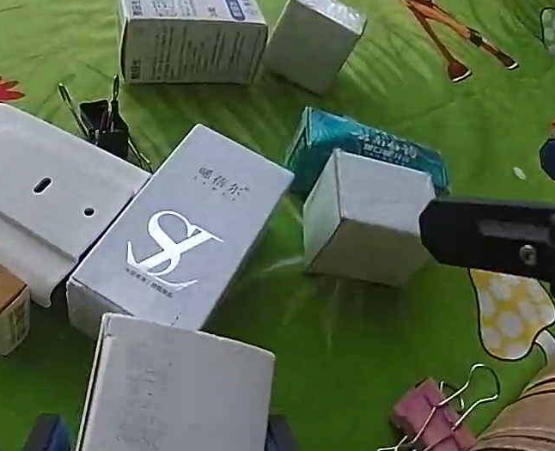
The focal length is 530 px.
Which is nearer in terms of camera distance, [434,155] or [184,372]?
[184,372]

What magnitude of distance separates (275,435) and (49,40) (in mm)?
245

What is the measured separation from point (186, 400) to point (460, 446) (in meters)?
0.126

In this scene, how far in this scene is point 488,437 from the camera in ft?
0.619

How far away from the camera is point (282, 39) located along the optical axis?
267 mm

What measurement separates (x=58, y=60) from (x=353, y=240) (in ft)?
0.573

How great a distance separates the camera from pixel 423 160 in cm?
23.3

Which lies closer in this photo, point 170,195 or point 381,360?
point 170,195

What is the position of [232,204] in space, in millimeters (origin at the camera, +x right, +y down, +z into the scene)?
(-15, -7, 180)

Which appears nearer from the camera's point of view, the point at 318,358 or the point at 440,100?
the point at 318,358

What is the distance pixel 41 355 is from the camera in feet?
0.534

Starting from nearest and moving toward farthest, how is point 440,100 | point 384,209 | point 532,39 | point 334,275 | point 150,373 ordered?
point 150,373 < point 384,209 < point 334,275 < point 440,100 < point 532,39

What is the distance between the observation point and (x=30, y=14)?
269 mm

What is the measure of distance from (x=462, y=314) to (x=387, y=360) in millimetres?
51

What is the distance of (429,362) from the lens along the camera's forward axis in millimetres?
213

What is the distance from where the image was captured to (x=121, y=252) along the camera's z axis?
0.514 feet

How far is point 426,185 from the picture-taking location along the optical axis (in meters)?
0.211

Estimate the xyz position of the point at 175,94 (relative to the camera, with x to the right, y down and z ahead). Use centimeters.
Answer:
(-4.8, -6.6, 25.5)

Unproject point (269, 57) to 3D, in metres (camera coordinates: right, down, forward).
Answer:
(-0.002, -0.090, 0.276)

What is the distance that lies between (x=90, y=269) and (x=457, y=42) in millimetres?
353

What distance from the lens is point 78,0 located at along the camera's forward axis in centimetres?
28.7

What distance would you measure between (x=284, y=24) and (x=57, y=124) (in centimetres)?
12.5

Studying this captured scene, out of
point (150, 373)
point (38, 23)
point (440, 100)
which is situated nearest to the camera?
point (150, 373)
